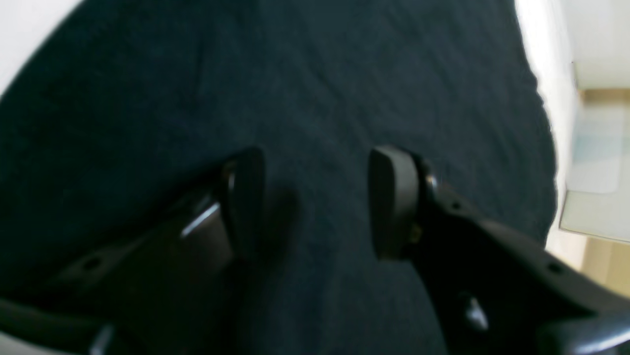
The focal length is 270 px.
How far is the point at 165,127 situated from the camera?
9.6 cm

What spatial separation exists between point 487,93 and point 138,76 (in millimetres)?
296

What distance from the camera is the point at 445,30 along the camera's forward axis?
21.7 cm

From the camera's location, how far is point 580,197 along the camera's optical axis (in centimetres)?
65.3

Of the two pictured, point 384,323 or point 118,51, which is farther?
point 384,323

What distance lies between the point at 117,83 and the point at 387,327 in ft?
0.695

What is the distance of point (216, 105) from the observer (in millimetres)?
111

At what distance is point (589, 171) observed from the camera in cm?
65.6

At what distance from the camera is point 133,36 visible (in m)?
0.095

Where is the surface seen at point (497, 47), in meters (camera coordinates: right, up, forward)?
(0.185, 0.139, 0.276)

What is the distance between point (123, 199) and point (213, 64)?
0.209 ft

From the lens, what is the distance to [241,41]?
0.120 m

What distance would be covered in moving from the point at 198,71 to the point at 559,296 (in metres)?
0.130

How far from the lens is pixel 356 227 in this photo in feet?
0.559

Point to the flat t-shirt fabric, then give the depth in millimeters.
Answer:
(315, 74), 145 millimeters

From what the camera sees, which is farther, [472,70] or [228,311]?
[472,70]

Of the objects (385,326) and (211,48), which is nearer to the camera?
(211,48)

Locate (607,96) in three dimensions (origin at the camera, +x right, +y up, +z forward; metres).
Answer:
(0.749, 0.217, 0.681)
